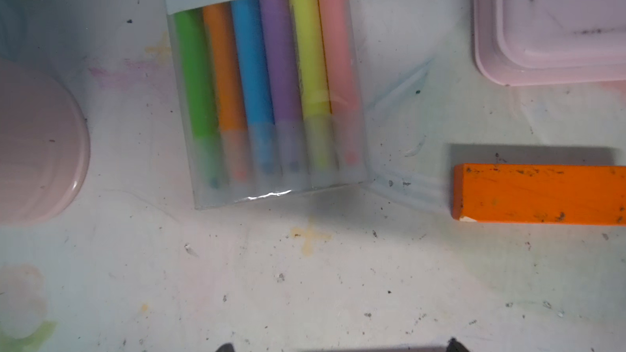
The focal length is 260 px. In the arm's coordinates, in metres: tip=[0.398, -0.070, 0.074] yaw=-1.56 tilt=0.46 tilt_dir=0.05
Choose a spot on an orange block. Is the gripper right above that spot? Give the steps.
Orange block: pixel (499, 193)
Going straight down, the gripper lands at: (342, 288)
Offset right in the image ~ 0.083 m
Offset up in the image ~ 0.051 m
Image right, in the arm's axes = (cos(yaw), sin(yaw)) = (cos(-1.56), sin(-1.56)) = (0.011, -1.000)
Image up, in the arm's axes = (-sin(yaw), cos(yaw)) = (1.000, 0.011)
Move = offset right * image right + offset up * image up = 0.083 * (0.011, -1.000) + 0.051 * (1.000, 0.011) = (0.052, -0.082) m
New position = tip + move = (0.398, -0.070) + (0.052, -0.082) = (0.450, -0.152) m
Length of the move = sqrt(0.052**2 + (-0.082)**2) = 0.097 m
Lined up (within 0.02 m)? 0.097 >= 0.02, so no
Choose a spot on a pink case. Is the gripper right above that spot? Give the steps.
Pink case: pixel (586, 12)
Going straight down, the gripper lands at: (342, 288)
Offset right in the image ~ 0.106 m
Offset up in the image ~ 0.123 m
Image right, in the arm's axes = (cos(yaw), sin(yaw)) = (cos(-1.56), sin(-1.56)) = (0.011, -1.000)
Image up, in the arm's axes = (-sin(yaw), cos(yaw)) = (1.000, 0.011)
Move = offset right * image right + offset up * image up = 0.106 * (0.011, -1.000) + 0.123 * (1.000, 0.011) = (0.124, -0.105) m
New position = tip + move = (0.398, -0.070) + (0.124, -0.105) = (0.522, -0.175) m
Length of the move = sqrt(0.124**2 + (-0.105)**2) = 0.162 m
Lined up (within 0.02 m)? 0.162 >= 0.02, so no
